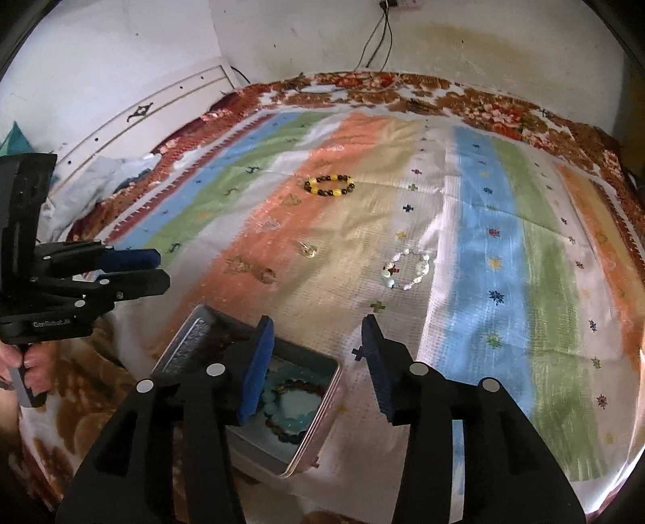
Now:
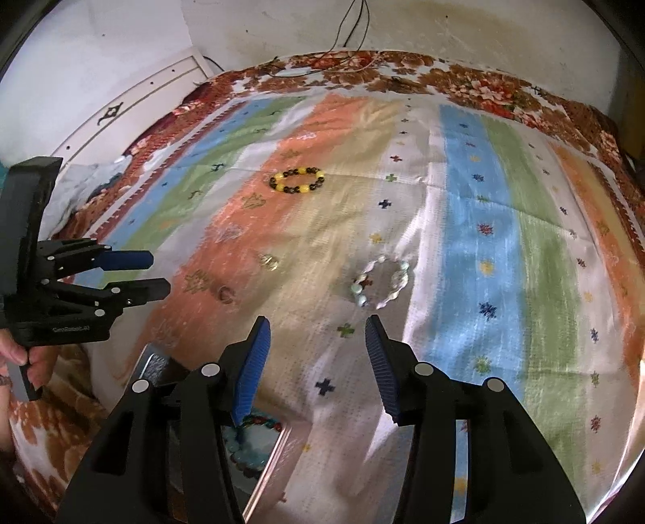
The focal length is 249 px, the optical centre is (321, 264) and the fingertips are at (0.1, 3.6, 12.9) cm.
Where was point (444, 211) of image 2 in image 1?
[459, 216]
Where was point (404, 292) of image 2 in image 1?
[426, 278]
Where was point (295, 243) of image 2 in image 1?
[331, 236]
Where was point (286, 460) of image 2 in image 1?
[325, 422]
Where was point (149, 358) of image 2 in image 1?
[195, 321]
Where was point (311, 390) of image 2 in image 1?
[348, 356]
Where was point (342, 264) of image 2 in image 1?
[372, 255]
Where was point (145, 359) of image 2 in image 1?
[190, 323]
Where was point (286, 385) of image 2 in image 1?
[325, 352]
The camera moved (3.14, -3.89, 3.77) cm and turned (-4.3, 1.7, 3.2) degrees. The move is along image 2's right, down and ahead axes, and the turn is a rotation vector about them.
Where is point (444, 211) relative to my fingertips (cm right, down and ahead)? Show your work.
Match in image 1: (459, 216)
Lens distortion: too large to triangulate
Depth ≈ 29.4 cm
Right of the camera ≈ 16.3 cm
Down from the camera ≈ -6.9 cm
From the fingertips = (right, down, depth) − fingertips = (16.3, -6.9, 29.4) − (0.1, 3.6, 12.9) = (16.2, -10.5, 16.5) cm
Between the fingers? no
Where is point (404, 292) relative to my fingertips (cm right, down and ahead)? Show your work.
Match in image 1: (426, 278)
Lens distortion: small
Corrected for the turn = (426, 278) rotated by (4.3, -1.7, -3.2) degrees = (417, 254)
Disparity in y = 254 − 292 = -38 px
Pixels from centre = 254 − 264 = -10 px
Depth = (focal length × move down − pixels from centre × move ahead) ÷ disparity = (249 × (-3.89) − (-10) × 3.77) ÷ (-38) = (-968.61 − (-37.7)) ÷ (-38) = -930.91 ÷ (-38) = 24.5 cm
Right of the camera ≈ 8.5 cm
Down from the camera ≈ 2.9 cm
From the fingertips = (right, down, depth) − fingertips = (8.5, 2.9, 24.5) − (0.1, 3.6, 12.9) = (8.4, -0.7, 11.6) cm
Between the fingers? no
